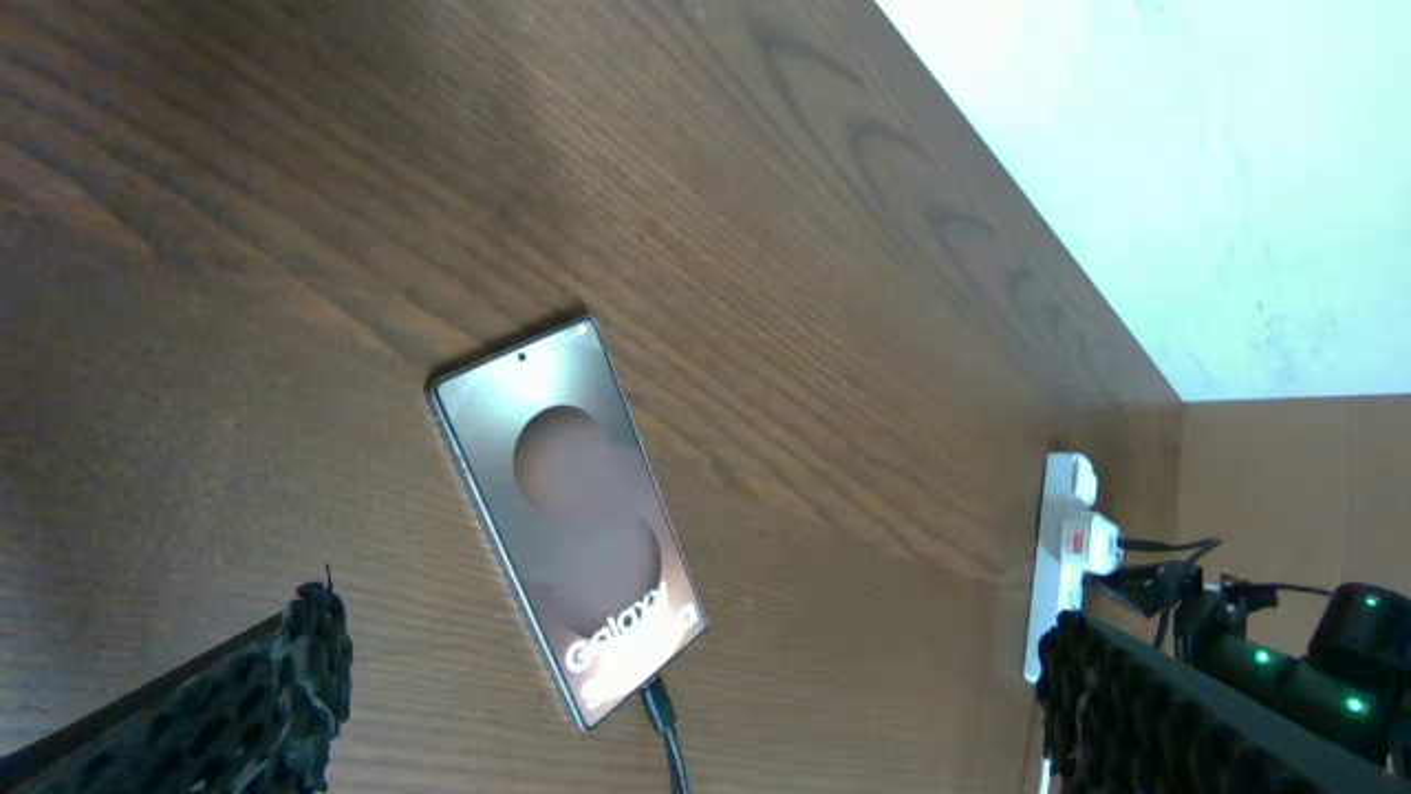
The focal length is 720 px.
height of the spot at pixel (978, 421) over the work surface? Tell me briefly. The spot at pixel (978, 421) is 0.0 inches above the work surface.
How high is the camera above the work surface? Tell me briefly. The camera is 10.4 inches above the work surface.
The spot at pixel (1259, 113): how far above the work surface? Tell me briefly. Relative to the work surface, the height of the spot at pixel (1259, 113) is 7.0 inches.
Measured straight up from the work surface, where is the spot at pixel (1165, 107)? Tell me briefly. Relative to the work surface, the height of the spot at pixel (1165, 107) is 5.0 inches.
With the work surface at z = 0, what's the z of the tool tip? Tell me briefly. The tool tip's height over the work surface is 7.6 inches.
